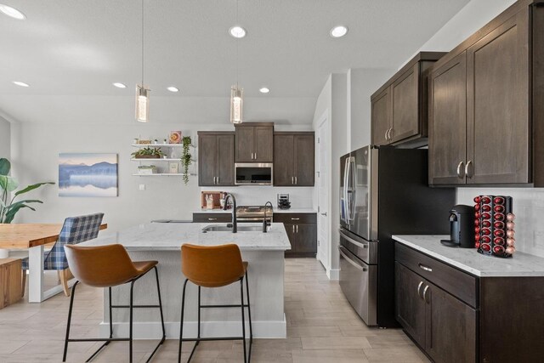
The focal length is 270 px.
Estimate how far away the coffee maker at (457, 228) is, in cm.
201.8
